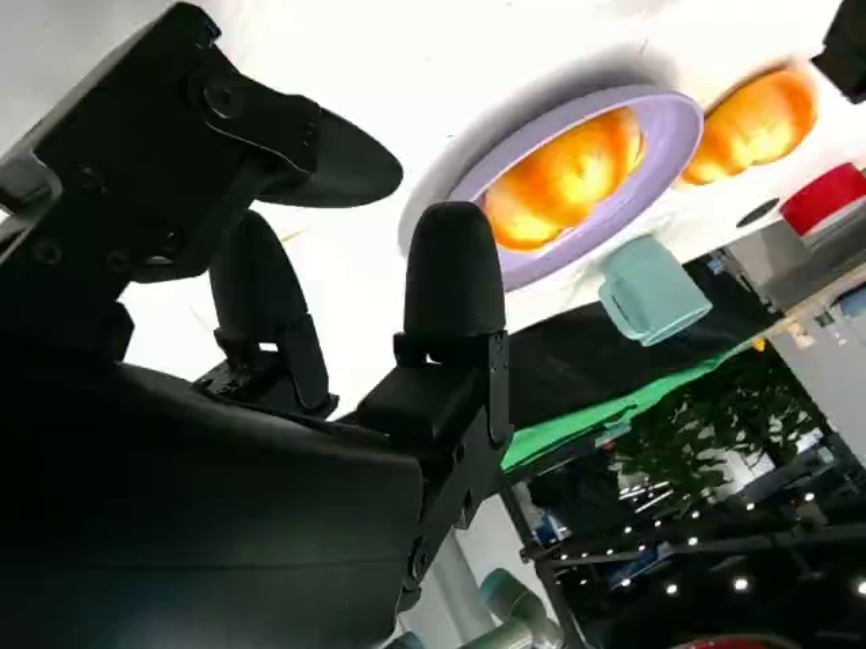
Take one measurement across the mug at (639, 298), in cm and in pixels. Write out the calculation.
Physical size ≈ 8.6 cm
Opposite edges: (612, 320), (681, 265)
Size in the image = √((681 − 612)² + (320 − 265)²) = 88 px
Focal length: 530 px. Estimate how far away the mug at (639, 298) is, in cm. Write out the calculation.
Depth = focal length × physical size / size in the image = 530 × 8.6 / 88 = 51.8 cm
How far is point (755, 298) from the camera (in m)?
1.16
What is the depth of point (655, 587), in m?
4.36
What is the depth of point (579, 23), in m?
0.23
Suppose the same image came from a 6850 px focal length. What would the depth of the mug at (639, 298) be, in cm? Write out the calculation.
Depth = focal length × physical size / size in the image = 6850 × 8.6 / 88 = 669.4 cm
